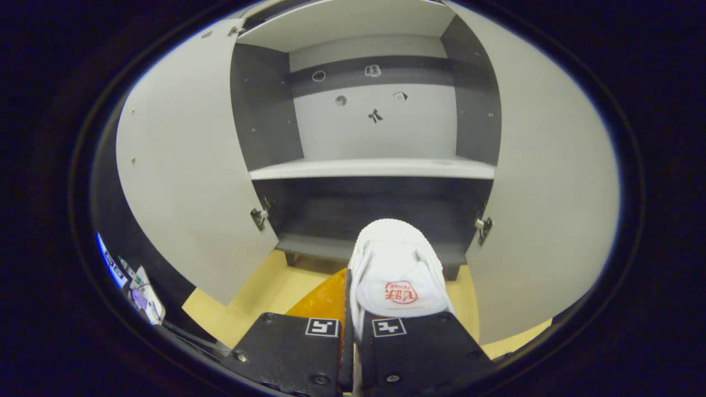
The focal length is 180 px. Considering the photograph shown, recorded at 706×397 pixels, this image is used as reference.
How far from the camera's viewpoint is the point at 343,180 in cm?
59.5

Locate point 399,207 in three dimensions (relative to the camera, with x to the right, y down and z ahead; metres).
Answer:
(0.135, 0.017, 0.520)

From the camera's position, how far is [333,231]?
45.1cm

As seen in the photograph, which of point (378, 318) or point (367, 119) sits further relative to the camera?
point (367, 119)

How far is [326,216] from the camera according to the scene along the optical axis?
52.0 cm

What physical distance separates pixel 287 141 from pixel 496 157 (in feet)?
1.679

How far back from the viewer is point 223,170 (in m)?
0.256

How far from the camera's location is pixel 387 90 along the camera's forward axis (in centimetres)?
38.6

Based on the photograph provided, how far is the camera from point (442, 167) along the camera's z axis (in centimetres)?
23.1

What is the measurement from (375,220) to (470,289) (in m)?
0.352

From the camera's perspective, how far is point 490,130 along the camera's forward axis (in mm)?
218

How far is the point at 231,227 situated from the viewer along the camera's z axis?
281 millimetres

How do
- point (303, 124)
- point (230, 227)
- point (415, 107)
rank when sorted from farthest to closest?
point (303, 124) > point (415, 107) > point (230, 227)

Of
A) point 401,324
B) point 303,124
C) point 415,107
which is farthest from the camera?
point 303,124

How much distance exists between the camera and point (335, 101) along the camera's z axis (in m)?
0.433

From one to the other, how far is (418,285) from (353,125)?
0.486m

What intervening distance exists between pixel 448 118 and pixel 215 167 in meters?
0.568

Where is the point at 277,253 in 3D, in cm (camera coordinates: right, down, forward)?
(-26.9, 20.2, 55.5)

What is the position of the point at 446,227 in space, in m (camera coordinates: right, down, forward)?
(0.238, 0.072, 0.407)

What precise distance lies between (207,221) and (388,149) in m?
0.492

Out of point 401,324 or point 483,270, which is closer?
point 401,324

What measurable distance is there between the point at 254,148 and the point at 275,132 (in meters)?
0.101
